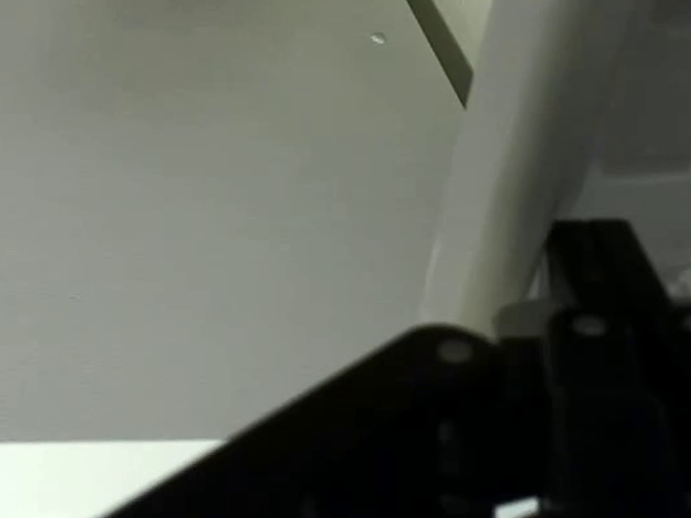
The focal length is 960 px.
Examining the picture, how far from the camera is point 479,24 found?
830 millimetres

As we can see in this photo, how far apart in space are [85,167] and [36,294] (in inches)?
3.89

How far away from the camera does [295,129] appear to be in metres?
0.63

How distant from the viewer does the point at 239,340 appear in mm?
478

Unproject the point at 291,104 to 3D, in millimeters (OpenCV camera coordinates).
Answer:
(-36, -105, 649)

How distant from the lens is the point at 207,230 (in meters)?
0.53

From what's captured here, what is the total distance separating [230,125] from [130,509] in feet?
1.72

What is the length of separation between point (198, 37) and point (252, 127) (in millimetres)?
99

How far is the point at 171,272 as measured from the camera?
0.49m

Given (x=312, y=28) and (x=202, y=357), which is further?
(x=312, y=28)

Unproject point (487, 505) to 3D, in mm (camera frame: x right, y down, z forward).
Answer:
(18, 32, 126)

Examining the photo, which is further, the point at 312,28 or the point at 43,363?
the point at 312,28

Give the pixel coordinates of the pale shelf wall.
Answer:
(573,17)

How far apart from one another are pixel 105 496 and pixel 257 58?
34.1 cm

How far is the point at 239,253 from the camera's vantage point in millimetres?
523

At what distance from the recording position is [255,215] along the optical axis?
1.806 feet

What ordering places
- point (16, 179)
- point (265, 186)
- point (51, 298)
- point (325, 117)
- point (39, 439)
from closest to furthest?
1. point (39, 439)
2. point (51, 298)
3. point (16, 179)
4. point (265, 186)
5. point (325, 117)

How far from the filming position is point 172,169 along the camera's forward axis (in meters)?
0.55
